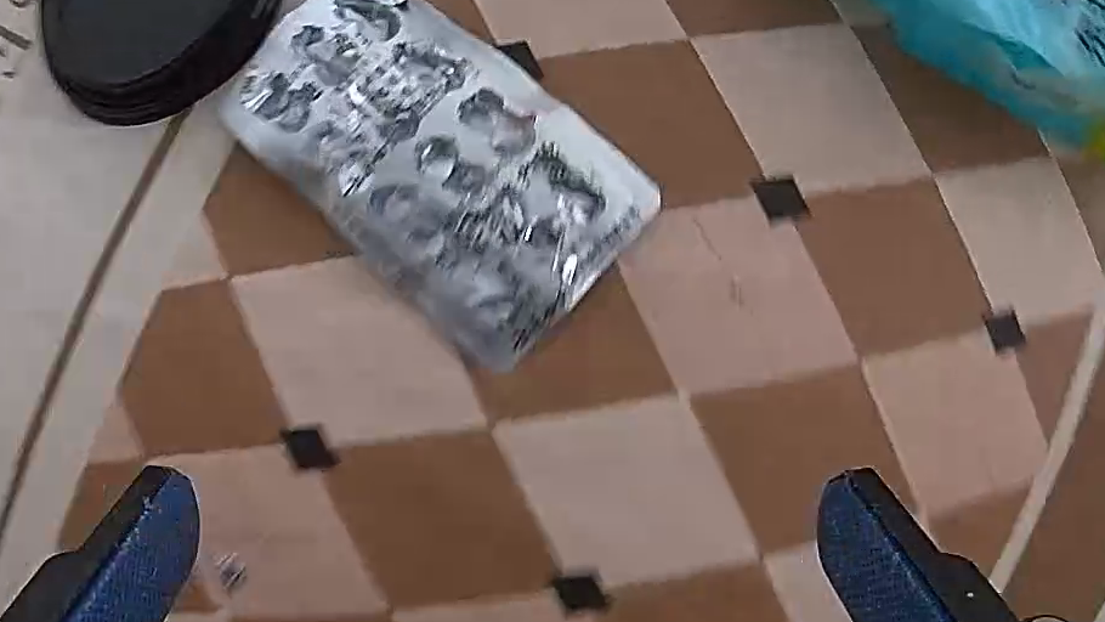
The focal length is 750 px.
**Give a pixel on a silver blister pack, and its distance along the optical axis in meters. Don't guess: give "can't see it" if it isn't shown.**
[443, 176], 0.198 m

